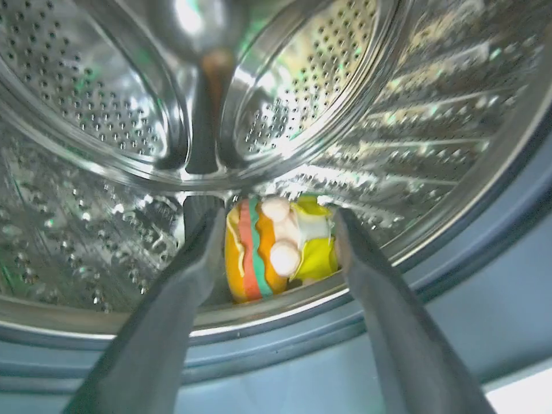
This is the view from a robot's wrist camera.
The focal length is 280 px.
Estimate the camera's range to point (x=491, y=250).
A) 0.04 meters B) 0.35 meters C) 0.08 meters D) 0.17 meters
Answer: D) 0.17 meters
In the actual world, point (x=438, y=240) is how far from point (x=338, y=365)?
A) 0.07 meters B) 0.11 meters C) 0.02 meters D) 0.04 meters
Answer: B) 0.11 meters
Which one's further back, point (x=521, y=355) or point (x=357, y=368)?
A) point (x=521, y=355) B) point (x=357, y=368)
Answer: B) point (x=357, y=368)
